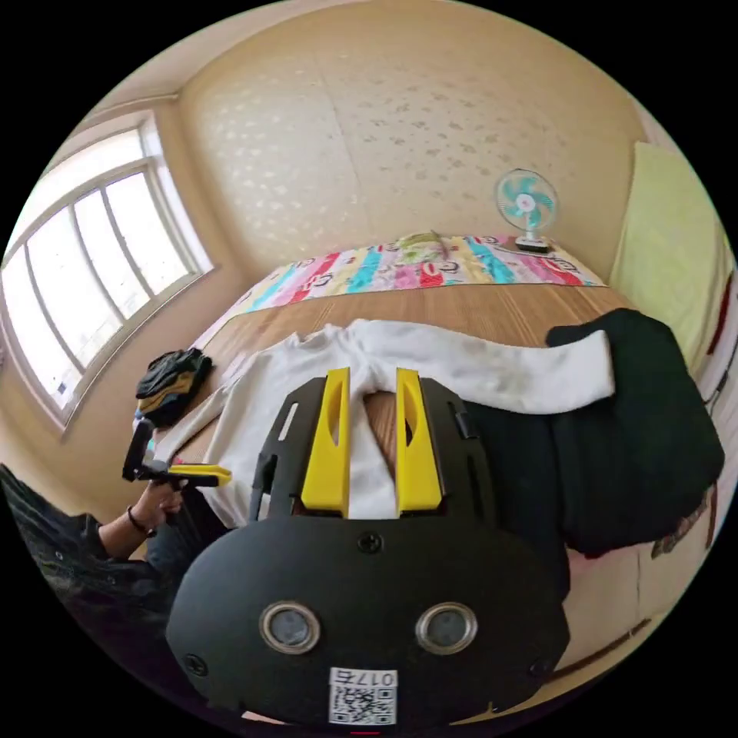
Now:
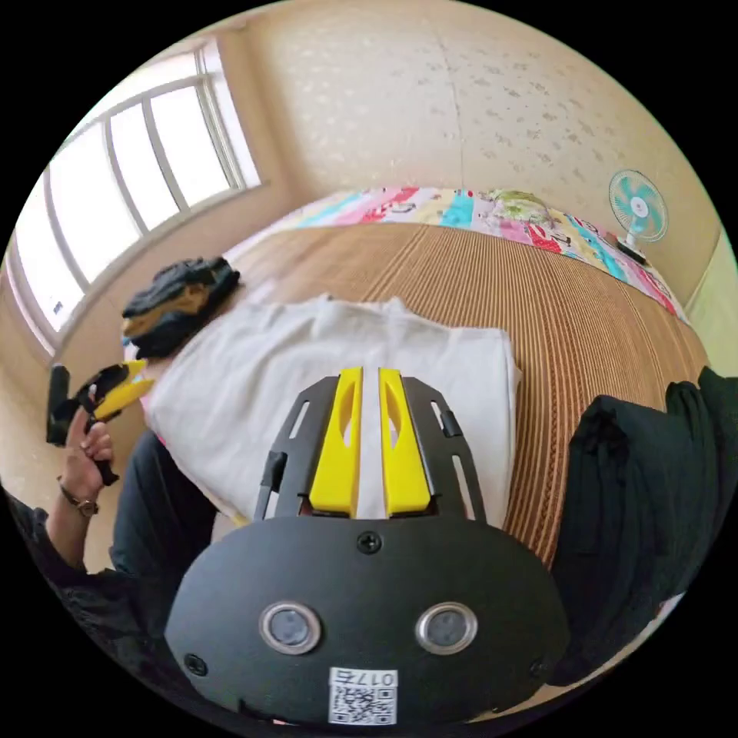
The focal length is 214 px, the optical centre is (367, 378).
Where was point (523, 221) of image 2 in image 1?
[418, 263]
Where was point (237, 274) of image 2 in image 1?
[209, 359]
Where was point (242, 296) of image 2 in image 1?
[218, 374]
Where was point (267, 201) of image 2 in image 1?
[221, 285]
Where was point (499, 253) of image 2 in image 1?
[382, 306]
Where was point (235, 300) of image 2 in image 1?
[213, 378]
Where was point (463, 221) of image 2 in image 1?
[365, 282]
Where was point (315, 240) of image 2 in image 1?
[260, 324]
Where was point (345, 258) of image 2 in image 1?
[279, 339]
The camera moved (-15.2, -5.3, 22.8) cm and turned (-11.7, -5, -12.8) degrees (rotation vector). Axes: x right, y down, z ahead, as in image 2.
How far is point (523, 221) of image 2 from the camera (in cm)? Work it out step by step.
Same point in image 1: (418, 263)
Lens distortion: too large to triangulate
Estimated depth ≈ 58.9 cm
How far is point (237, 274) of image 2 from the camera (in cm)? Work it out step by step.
Same point in image 1: (209, 359)
Lens distortion: too large to triangulate
Estimated depth ≈ 54.8 cm
